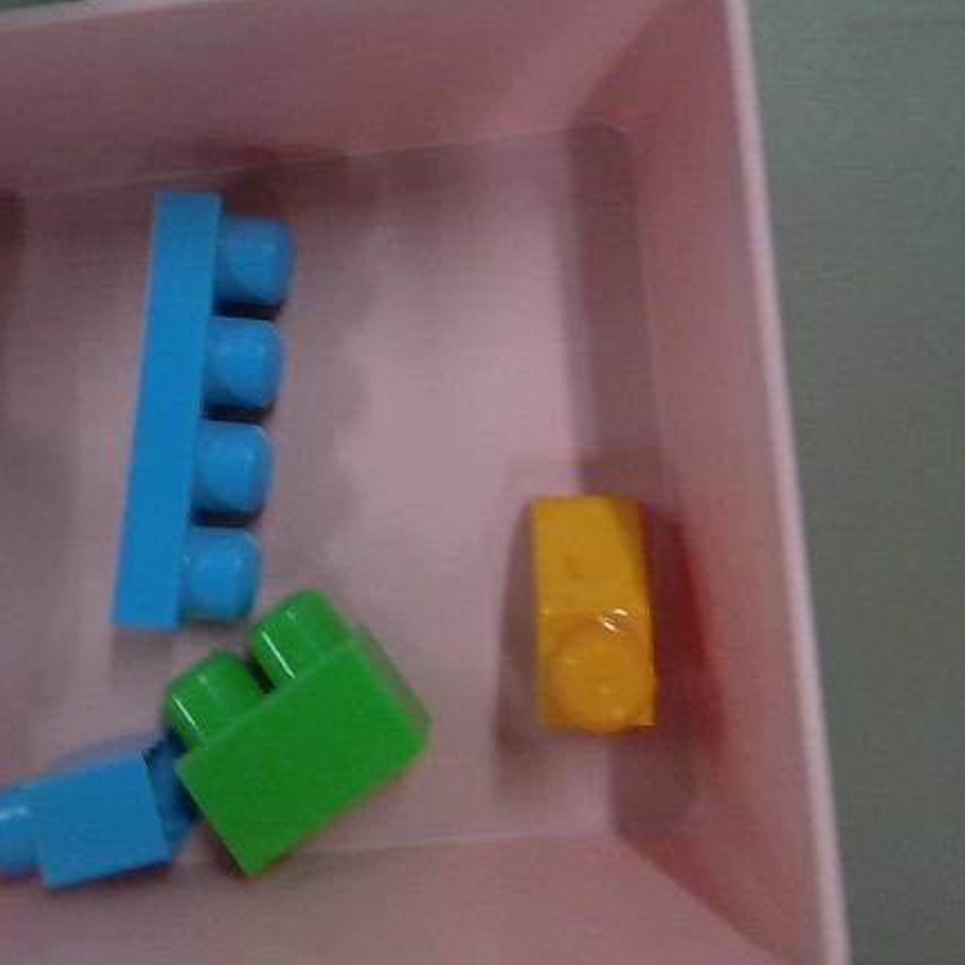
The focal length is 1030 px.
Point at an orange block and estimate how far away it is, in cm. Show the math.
Pixel: (589, 572)
Opposite edges: (536, 615), (650, 612)
Apparent size = √((650 - 536)² + (615 - 612)²) = 114 px
Real size ≈ 3.1 cm
Depth = focal length · real size / apparent size = 1030 · 3.1 / 114 = 28.0 cm
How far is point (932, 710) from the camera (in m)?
0.31
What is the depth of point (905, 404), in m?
0.32
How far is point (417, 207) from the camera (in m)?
0.33
